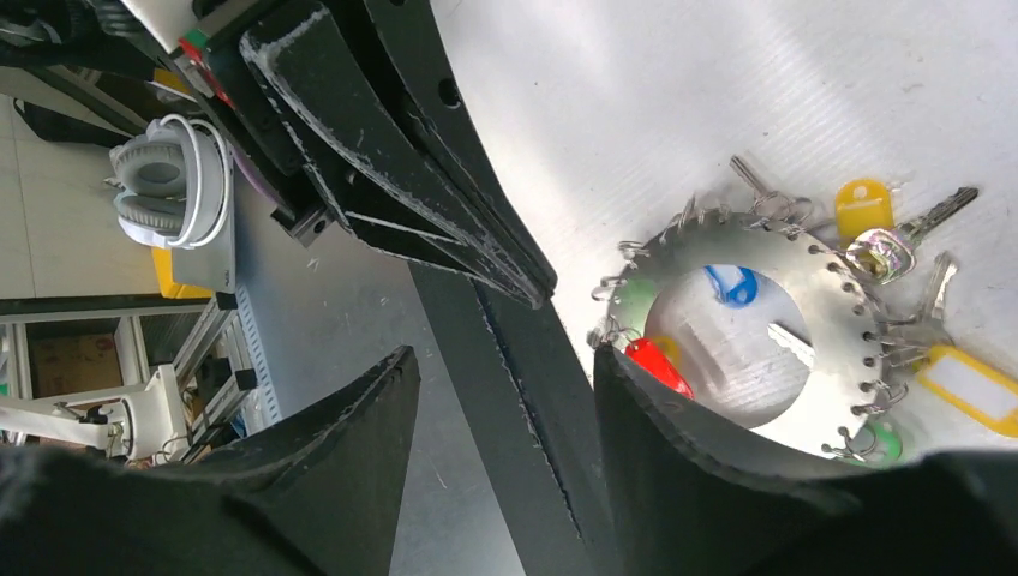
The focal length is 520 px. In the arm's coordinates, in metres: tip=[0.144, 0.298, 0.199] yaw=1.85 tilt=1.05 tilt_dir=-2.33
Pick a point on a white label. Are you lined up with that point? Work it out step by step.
White label: pixel (981, 393)
Spot straight below the gripper: (728, 316)
Gap right in the picture ≈ 0.104 m
Gap up in the picture ≈ -0.028 m
Picture right, in the arm's axes = (cos(yaw), sin(yaw)) = (cos(1.85), sin(1.85)) = (-0.276, 0.961)
Picture up, in the arm's axes = (-sin(yaw), cos(yaw)) = (-0.961, -0.276)
Move = gap right × picture right + gap up × picture up = 0.104 × (-0.276, 0.961) + (-0.028) × (-0.961, -0.276) = (-0.002, 0.108) m
Target = tip + move = (0.144, 0.298) + (-0.002, 0.108) = (0.142, 0.406) m
Distance to move = √((-0.002)² + 0.108²) = 0.108 m
Lined up (within 0.02 m)? 0.108 ≥ 0.02, so no
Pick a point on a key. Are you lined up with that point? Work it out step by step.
Key: pixel (881, 251)
Spot straight below the gripper: (728, 316)
Gap right in the picture ≈ 0.069 m
Gap up in the picture ≈ 0.034 m
Picture right, in the arm's axes = (cos(yaw), sin(yaw)) = (cos(1.85), sin(1.85)) = (-0.276, 0.961)
Picture up, in the arm's axes = (-sin(yaw), cos(yaw)) = (-0.961, -0.276)
Move = gap right × picture right + gap up × picture up = 0.069 × (-0.276, 0.961) + 0.034 × (-0.961, -0.276) = (-0.052, 0.057) m
Target = tip + move = (0.144, 0.298) + (-0.052, 0.057) = (0.092, 0.355) m
Distance to move = √((-0.052)² + 0.057²) = 0.077 m
Lined up (within 0.02 m)? 0.077 ≥ 0.02, so no
